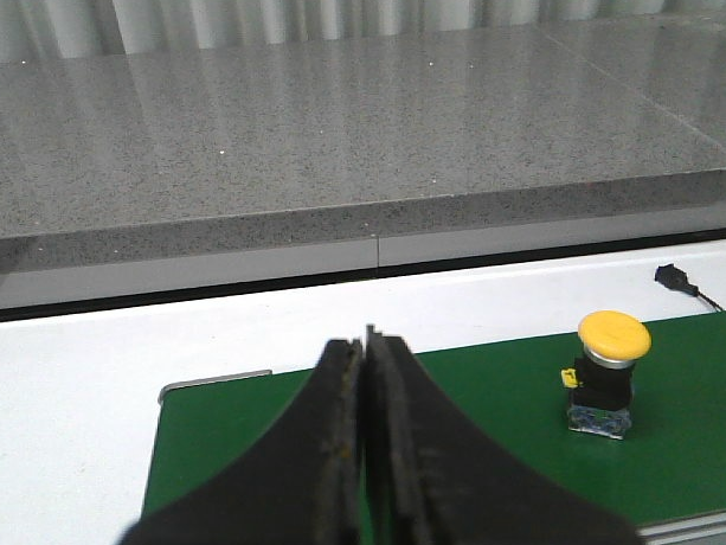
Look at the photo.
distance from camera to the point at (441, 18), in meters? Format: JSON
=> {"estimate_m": 1.062}
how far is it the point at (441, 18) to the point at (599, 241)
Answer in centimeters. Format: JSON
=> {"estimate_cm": 61.9}
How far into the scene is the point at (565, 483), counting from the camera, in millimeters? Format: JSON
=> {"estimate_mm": 343}
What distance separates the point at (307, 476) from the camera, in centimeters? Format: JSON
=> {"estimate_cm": 6.9}
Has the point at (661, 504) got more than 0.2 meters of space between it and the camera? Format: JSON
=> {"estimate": true}
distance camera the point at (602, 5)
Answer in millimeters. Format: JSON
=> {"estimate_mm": 1090}
